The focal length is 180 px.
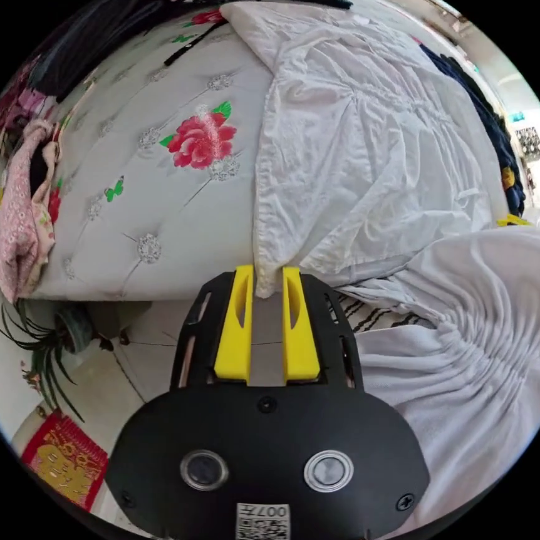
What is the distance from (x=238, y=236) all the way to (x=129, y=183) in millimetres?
222

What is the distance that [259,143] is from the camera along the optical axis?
220 mm

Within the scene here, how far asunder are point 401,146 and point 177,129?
1.276 feet

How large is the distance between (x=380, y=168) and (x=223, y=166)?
0.24 meters

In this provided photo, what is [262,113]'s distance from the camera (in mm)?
214

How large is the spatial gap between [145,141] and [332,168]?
322 millimetres

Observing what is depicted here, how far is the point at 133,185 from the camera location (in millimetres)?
222

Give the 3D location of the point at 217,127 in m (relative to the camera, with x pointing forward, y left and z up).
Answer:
(0.216, 0.084, 0.224)

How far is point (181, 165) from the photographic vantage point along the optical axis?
0.727ft

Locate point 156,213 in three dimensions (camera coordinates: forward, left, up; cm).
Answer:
(22.7, 17.2, 8.5)

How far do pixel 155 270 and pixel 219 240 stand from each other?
117mm

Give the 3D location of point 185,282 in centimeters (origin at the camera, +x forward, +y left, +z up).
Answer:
(24.5, 12.6, -1.8)

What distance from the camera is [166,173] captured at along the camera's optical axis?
22.2 centimetres

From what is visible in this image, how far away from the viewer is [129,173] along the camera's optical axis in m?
0.22

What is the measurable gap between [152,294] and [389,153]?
1.542 ft

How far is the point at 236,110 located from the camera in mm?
213

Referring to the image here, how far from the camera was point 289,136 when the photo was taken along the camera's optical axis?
0.20 meters

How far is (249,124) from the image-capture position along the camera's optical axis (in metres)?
0.22
